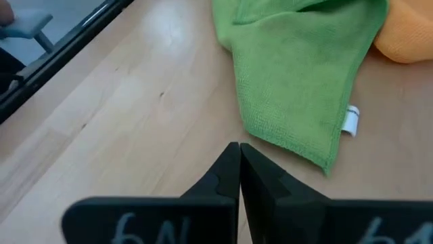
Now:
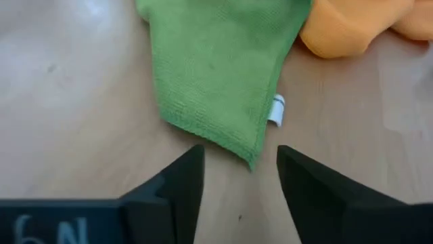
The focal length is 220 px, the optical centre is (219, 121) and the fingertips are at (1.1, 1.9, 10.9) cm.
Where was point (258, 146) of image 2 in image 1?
[333, 155]
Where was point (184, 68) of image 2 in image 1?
[262, 88]
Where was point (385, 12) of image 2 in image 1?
out of view
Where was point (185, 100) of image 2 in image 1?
[265, 116]
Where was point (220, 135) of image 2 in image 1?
[297, 145]
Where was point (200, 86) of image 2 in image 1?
[277, 103]
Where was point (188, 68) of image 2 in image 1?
[265, 88]
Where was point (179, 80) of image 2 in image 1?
[259, 99]
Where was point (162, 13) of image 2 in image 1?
[241, 43]
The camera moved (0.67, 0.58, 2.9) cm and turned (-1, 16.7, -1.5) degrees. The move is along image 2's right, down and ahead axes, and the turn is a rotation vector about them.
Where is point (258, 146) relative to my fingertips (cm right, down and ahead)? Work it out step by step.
Same point in image 1: (333, 155)
Lens distortion: small
Corrected for the turn = (333, 155) rotated by (1, -16.7, 1.5) degrees = (260, 150)
Parallax in y = 150 - 146 = 4 px, too small to triangulate
Estimated depth ≈ 13.4 cm
Right of the camera = (x - centre x) * depth / focal length = (258 - 219) * 13.4 / 220 = 2.4 cm
Down from the camera = (y - centre y) * depth / focal length = (146 - 121) * 13.4 / 220 = 1.5 cm
From the fingertips = (right, down, depth) - fingertips = (2.4, 1.5, 13.4) - (1.1, 1.9, 10.9) = (1.3, -0.4, 2.5) cm
Between the fingers? no
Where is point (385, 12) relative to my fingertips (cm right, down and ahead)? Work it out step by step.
Same point in image 1: out of view, so can't triangulate
Estimated depth ≈ 19.2 cm
Right of the camera ≈ 14.7 cm
Down from the camera ≈ -9.6 cm
From the fingertips = (right, down, depth) - fingertips = (14.7, -9.6, 19.2) - (1.1, 1.9, 10.9) = (13.6, -11.5, 8.3) cm
Between the fingers? no
